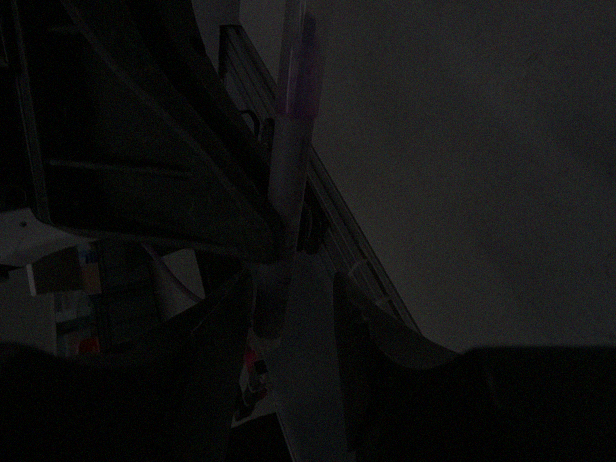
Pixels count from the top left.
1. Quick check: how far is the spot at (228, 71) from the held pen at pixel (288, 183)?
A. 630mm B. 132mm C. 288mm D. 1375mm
A. 630mm
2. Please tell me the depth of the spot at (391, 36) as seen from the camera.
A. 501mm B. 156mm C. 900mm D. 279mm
D. 279mm
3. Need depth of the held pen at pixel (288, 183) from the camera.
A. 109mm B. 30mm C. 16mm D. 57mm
A. 109mm
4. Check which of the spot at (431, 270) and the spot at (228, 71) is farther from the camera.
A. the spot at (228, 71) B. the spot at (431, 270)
A. the spot at (228, 71)
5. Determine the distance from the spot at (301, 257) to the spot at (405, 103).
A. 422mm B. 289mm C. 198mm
B. 289mm
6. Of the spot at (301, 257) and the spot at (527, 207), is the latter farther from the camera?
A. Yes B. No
B. No
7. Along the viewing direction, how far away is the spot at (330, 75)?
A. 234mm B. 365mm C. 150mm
B. 365mm
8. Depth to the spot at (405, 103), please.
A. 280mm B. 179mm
A. 280mm
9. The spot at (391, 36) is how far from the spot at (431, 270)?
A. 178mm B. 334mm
A. 178mm
